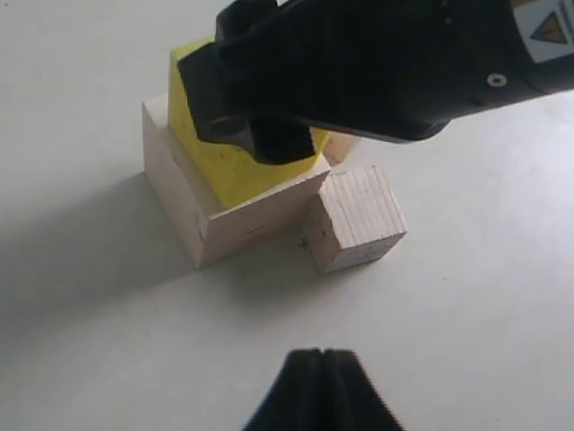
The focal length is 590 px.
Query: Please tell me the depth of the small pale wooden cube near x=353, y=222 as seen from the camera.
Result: That's 0.363 metres.
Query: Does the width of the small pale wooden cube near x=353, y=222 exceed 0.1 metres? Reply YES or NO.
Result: NO
